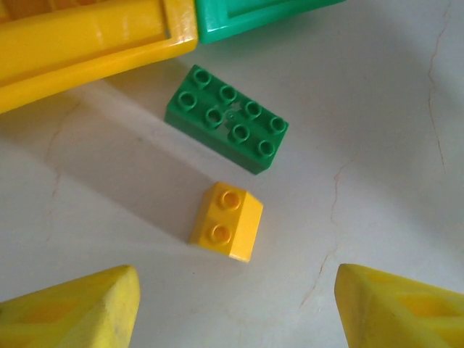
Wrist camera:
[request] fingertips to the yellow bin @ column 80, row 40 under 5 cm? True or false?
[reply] false
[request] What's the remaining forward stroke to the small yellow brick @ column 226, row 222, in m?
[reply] 0.040 m
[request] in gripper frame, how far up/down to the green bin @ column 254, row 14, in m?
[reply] 0.083 m up
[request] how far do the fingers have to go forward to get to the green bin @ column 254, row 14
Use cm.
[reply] 10.8 cm
